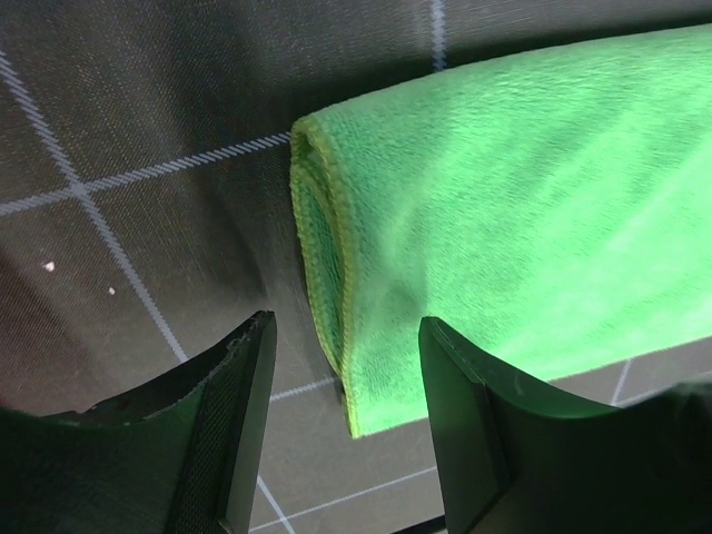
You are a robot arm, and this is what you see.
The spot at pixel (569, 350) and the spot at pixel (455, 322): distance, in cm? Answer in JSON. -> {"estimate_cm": 5.8}
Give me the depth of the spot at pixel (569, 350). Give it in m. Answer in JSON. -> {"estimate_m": 0.188}
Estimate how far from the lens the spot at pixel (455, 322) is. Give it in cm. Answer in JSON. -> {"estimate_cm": 17.0}
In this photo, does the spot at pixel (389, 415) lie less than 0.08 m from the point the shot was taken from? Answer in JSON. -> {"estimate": false}
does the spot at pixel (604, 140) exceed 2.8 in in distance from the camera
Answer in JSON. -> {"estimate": true}
